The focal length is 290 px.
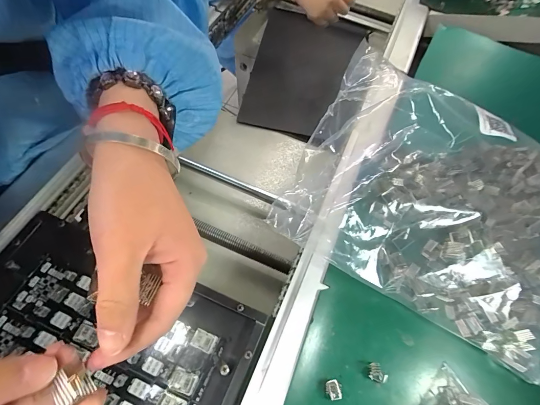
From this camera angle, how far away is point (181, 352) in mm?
269

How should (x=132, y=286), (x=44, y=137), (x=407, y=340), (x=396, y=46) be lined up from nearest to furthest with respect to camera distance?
1. (x=132, y=286)
2. (x=407, y=340)
3. (x=44, y=137)
4. (x=396, y=46)

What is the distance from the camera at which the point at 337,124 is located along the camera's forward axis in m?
0.343

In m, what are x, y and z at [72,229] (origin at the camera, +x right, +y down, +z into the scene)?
(-0.210, 0.029, 0.315)

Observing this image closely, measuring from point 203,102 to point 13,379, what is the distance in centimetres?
19.5

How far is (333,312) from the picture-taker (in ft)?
0.939

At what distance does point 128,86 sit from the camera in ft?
0.588

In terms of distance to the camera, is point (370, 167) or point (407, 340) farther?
point (370, 167)

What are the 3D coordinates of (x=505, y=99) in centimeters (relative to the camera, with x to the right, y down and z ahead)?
(47.8, -20.8, 58.7)

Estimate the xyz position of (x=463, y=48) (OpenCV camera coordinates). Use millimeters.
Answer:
(478, -380, 723)

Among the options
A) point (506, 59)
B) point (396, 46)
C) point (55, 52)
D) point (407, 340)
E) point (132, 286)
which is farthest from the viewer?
point (506, 59)

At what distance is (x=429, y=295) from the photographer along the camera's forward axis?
0.916ft

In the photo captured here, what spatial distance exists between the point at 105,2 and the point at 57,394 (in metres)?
0.226

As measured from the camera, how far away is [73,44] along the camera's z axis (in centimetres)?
17.9

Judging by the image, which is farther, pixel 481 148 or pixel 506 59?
pixel 506 59

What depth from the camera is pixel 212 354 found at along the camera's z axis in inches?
10.63

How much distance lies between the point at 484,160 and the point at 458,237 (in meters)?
0.113

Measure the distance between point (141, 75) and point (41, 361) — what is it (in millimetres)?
161

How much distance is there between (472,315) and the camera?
26.2 cm

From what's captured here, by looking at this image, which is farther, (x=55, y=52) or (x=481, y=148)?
(x=481, y=148)

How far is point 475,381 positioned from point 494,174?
0.223m

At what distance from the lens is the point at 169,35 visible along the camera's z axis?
7.42 inches

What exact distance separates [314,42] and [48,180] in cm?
60.5
